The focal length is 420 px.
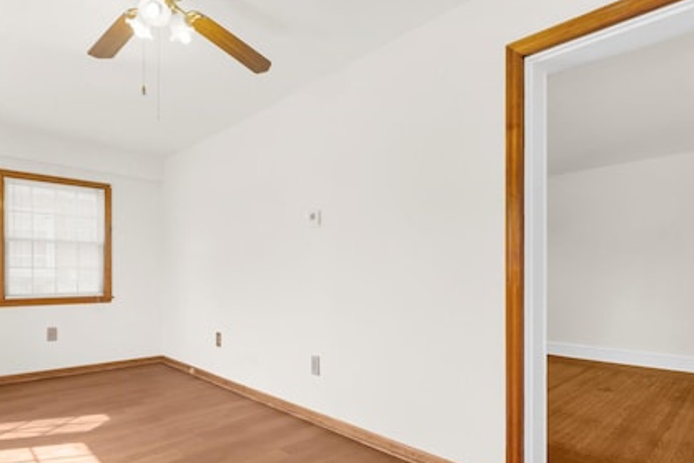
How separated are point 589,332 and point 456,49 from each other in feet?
14.3

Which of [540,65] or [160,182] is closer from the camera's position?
[540,65]

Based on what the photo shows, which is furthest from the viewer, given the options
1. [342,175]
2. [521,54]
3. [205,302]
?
[205,302]

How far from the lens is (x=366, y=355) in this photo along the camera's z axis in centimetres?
264

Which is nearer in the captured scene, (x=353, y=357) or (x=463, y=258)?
(x=463, y=258)

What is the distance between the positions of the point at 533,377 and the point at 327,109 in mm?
2198

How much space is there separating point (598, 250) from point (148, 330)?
558 cm

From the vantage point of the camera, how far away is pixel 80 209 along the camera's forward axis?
4.71 meters

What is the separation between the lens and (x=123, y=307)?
4.83 metres

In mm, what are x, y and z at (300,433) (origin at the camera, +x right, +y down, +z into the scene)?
(-312, 1368, 2720)

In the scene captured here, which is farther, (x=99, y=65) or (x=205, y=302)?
(x=205, y=302)

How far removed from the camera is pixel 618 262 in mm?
5075

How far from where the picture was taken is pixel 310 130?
3256 millimetres

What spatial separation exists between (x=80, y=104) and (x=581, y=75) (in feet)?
12.6

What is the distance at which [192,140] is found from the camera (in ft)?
15.1

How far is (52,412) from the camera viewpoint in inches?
124

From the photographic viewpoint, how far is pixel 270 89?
11.1ft

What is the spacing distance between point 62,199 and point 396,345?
160 inches

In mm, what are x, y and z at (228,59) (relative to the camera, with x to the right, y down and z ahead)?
(-762, -1091, 2894)

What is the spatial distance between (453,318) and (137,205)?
422 centimetres

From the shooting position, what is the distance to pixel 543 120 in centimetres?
213

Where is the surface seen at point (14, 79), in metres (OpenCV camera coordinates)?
(-2.40, -1.07, 3.23)

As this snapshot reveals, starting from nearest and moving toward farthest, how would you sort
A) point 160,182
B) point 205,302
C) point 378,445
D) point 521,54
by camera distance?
point 521,54 < point 378,445 < point 205,302 < point 160,182
